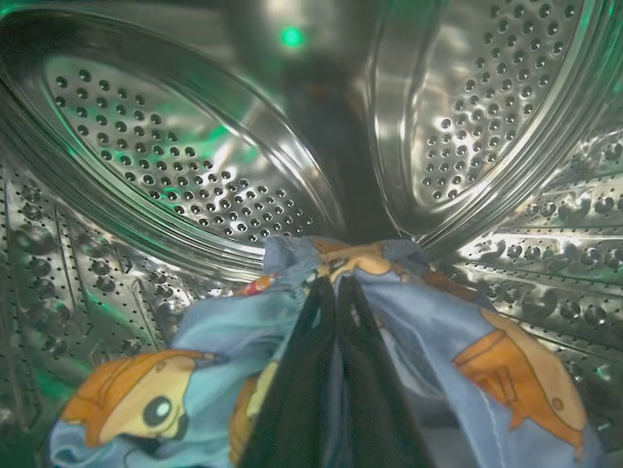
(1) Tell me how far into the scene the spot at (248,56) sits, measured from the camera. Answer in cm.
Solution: 26.1cm.
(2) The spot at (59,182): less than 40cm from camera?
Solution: Yes.
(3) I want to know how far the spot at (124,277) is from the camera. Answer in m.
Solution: Somewhere near 0.307m.
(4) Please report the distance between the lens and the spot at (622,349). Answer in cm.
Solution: Somewhere near 17.9cm.
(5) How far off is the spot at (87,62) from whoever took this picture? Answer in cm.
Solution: Close to 26.9cm.
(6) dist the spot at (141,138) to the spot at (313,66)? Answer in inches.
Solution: Straight line: 6.8in.
